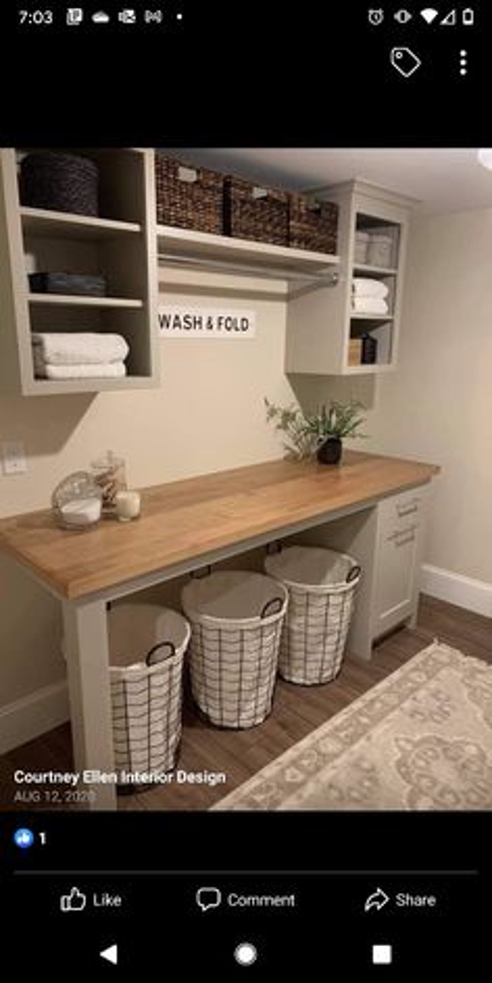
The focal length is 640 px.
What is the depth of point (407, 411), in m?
4.299
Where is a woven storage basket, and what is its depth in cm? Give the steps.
Location: (146, 688)
Edges: (140, 790), (149, 605)
Span in pixels = √((149 − 140)² + (790 − 605)²) = 185 px
Actual span ≈ 73.4 cm
Distance from the camera = focal length × actual span ÷ span in pixels = 640 × 73.4 ÷ 185 = 253.9 cm
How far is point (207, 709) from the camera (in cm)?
296.9
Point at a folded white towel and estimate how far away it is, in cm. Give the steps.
Location: (80, 348)
Edges: (32, 342), (128, 350)
Span in pixels = √((128 − 32)² + (350 − 342)²) = 96 px
Actual span ≈ 35.9 cm
Distance from the camera = focal length × actual span ÷ span in pixels = 640 × 35.9 ÷ 96 = 239.3 cm
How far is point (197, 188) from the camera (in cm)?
269.8
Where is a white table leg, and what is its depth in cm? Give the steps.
Location: (90, 694)
Edges: (82, 605), (101, 809)
Span in pixels = √((101 − 82)² + (809 − 605)²) = 205 px
Actual span ≈ 69.7 cm
Distance from the camera = focal length × actual span ÷ span in pixels = 640 × 69.7 ÷ 205 = 217.6 cm
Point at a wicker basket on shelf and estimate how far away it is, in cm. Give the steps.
Location: (188, 196)
Edges: (157, 155), (222, 232)
Span in pixels = √((222 − 157)² + (232 − 155)²) = 101 px
Actual span ≈ 42.0 cm
Distance from the camera = focal length × actual span ÷ span in pixels = 640 × 42.0 ÷ 101 = 266.1 cm
